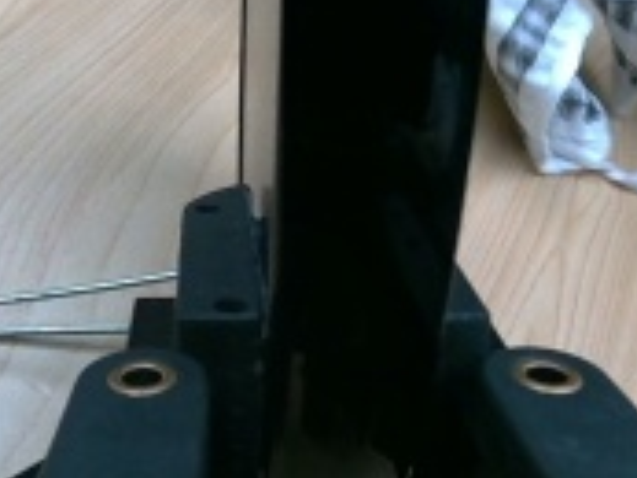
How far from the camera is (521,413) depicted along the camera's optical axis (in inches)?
2.92

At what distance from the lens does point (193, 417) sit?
7.0 centimetres

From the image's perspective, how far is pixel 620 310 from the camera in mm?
273

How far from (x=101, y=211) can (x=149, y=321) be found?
14.9 centimetres

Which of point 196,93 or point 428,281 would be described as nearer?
point 428,281

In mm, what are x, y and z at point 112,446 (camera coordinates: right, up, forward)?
(-17, -18, 65)

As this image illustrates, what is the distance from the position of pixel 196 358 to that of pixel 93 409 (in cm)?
1.5

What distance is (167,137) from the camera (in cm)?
27.2

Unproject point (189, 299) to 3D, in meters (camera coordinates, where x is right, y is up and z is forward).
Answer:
(-0.014, -0.007, 0.087)

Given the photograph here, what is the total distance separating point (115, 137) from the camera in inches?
10.42

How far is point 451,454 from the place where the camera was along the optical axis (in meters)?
0.086

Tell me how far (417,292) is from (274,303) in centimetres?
1.3

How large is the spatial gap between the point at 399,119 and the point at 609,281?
0.234 metres

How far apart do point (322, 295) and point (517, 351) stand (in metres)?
0.024

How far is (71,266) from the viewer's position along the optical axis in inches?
8.74

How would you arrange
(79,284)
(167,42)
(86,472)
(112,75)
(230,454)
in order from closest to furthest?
(86,472) → (230,454) → (79,284) → (112,75) → (167,42)

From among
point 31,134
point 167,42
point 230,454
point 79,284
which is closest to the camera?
point 230,454

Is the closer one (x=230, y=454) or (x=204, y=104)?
(x=230, y=454)

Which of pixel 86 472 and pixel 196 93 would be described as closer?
pixel 86 472

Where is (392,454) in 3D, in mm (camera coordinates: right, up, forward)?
(7, -22, 80)

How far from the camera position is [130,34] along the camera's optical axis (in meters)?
0.308

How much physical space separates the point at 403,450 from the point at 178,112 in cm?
22.2

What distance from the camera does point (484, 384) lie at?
0.079 m
